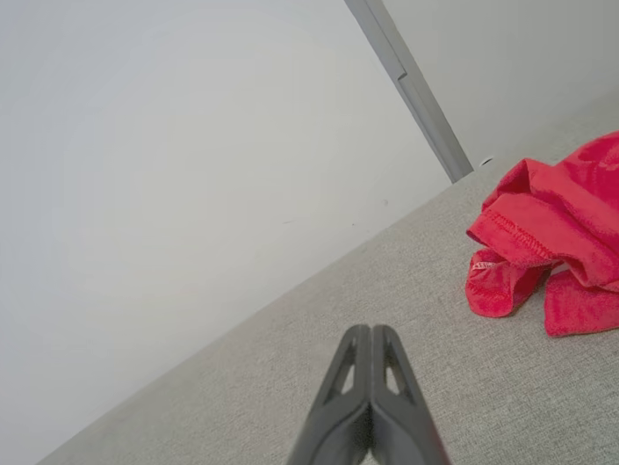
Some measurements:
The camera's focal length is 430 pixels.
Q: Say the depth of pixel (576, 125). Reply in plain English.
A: The distance between the lens and pixel (576, 125) is 39.1 cm.
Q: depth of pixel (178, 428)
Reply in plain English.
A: The distance between the lens and pixel (178, 428) is 38.4 cm.
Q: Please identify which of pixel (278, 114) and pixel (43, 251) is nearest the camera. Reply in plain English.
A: Between pixel (278, 114) and pixel (43, 251), the lens is nearest to pixel (278, 114).
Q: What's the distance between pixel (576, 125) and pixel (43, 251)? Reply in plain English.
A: The distance separating pixel (576, 125) and pixel (43, 251) is roughly 76.4 cm.
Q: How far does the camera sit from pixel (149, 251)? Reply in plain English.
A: Pixel (149, 251) lies at roughly 72.3 cm from the camera.
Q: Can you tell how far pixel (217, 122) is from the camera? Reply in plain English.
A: The distance between the lens and pixel (217, 122) is 63.4 cm.
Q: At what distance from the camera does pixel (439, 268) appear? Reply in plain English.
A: Pixel (439, 268) has a depth from the camera of 32.2 cm.
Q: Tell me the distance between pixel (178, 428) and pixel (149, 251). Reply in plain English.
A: In the real scene, pixel (178, 428) and pixel (149, 251) are separated by 39.2 cm, point to point.
